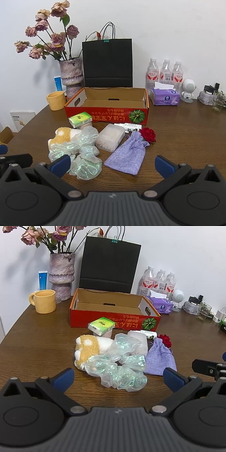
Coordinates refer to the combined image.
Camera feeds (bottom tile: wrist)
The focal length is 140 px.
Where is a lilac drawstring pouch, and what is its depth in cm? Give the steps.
Position in the image: (158, 359)
Edges: (146, 355), (174, 357)
Size in the image = √((174 - 146)² + (357 - 355)²) = 28 px
True size ≈ 8.3 cm
Distance from the camera = focal length · true size / size in the image = 140 · 8.3 / 28 = 41.5 cm
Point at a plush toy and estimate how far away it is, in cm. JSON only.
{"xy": [86, 349], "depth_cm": 32.1}
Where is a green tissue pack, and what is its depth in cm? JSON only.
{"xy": [101, 325], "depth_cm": 38.6}
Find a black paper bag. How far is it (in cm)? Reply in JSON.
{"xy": [109, 267], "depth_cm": 58.8}
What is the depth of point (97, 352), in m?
0.345
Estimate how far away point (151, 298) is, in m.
0.698
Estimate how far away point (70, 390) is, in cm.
27.8
